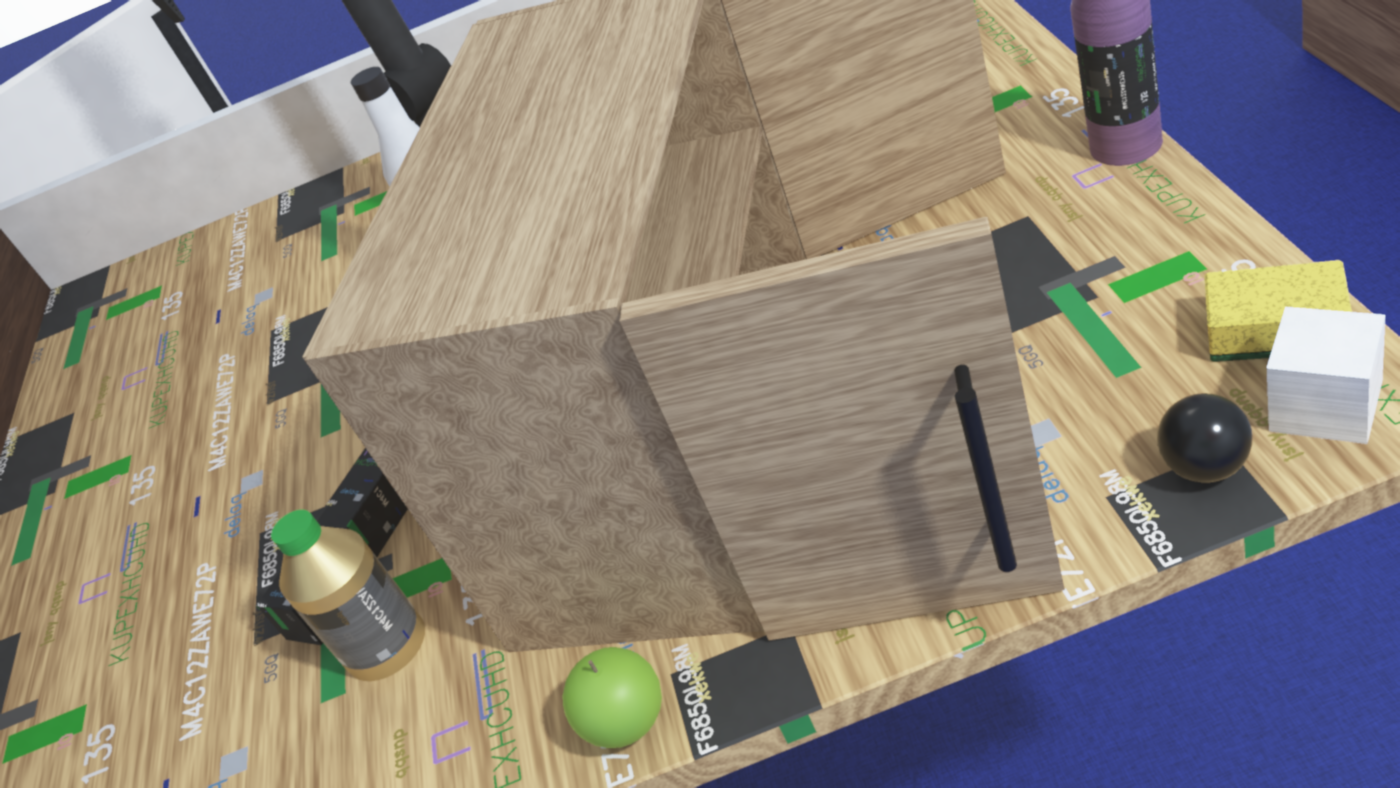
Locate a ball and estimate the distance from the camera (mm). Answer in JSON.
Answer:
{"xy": [1204, 437], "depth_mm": 791}

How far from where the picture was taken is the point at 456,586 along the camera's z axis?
0.97 m

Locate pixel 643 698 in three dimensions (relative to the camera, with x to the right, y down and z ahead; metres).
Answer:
(-0.035, 0.188, 0.793)

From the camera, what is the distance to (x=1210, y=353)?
35.22 inches

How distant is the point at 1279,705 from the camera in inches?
58.64

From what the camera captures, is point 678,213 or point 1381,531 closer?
point 678,213

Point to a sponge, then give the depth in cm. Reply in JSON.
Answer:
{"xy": [1264, 302], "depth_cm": 87.5}

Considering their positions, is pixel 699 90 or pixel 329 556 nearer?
pixel 329 556

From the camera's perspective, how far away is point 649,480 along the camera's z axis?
2.500 ft

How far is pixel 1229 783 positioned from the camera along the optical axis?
144.2cm

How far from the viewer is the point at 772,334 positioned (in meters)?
0.67

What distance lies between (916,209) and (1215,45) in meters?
1.65

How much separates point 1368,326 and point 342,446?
81.9 cm

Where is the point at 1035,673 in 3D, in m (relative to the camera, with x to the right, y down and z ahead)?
(0.422, 0.352, 1.619)

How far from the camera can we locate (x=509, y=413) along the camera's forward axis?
73.7cm

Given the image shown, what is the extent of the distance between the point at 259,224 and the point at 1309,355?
116.5 centimetres

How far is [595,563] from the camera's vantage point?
82.5cm

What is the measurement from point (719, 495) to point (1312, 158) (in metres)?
1.79
